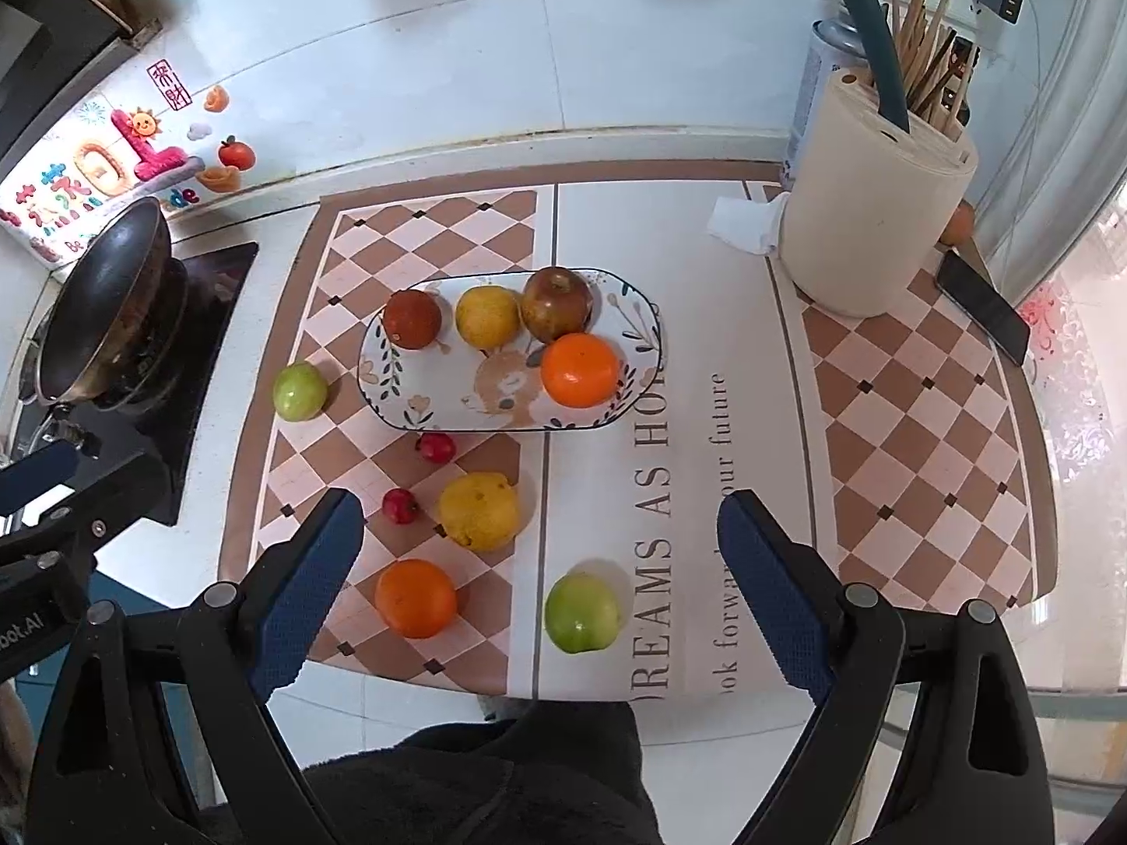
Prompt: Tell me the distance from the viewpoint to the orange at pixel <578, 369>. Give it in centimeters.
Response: 36.9 centimeters

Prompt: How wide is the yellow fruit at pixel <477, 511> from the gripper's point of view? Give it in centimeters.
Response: 6.2 centimeters

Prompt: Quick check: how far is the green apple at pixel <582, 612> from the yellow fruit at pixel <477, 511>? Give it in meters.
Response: 0.104 meters

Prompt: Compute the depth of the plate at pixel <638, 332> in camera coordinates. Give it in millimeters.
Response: 420 millimeters

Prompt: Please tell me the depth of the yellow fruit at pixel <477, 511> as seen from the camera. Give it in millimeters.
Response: 329 millimeters

